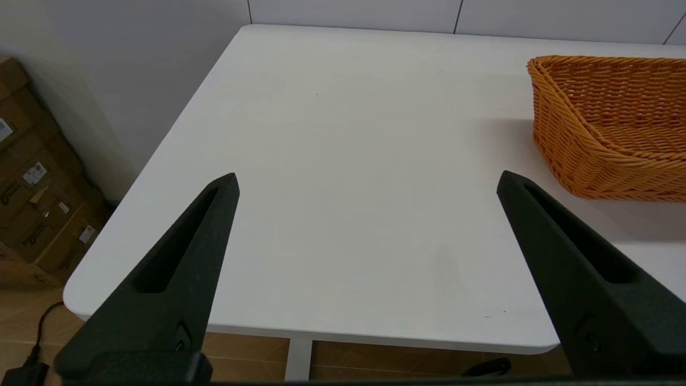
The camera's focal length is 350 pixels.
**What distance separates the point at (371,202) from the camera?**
The range from the camera to the point at (371,202) is 36 centimeters.

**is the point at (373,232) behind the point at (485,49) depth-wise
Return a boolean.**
false

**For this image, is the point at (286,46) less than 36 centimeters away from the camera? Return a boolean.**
false

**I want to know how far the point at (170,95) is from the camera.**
Seen from the camera, the point at (170,95) lies at a depth of 80 centimeters.

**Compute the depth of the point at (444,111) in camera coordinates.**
The photo places the point at (444,111) at a depth of 49 centimeters.

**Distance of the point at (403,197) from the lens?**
The z-distance from the camera to the point at (403,197) is 37 centimeters.

